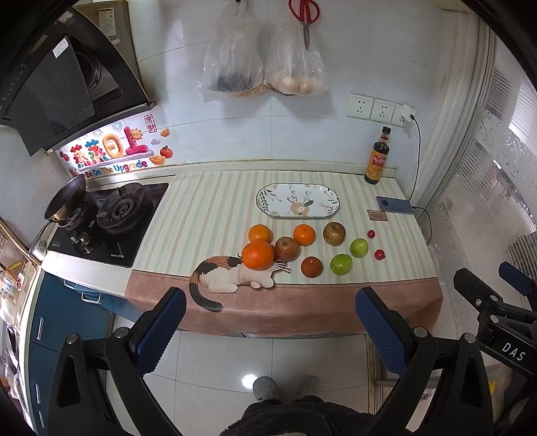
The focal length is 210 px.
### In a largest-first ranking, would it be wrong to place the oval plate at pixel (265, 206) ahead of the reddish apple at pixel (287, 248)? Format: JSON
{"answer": "no"}

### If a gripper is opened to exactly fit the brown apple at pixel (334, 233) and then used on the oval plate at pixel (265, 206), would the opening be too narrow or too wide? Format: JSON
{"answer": "too narrow"}

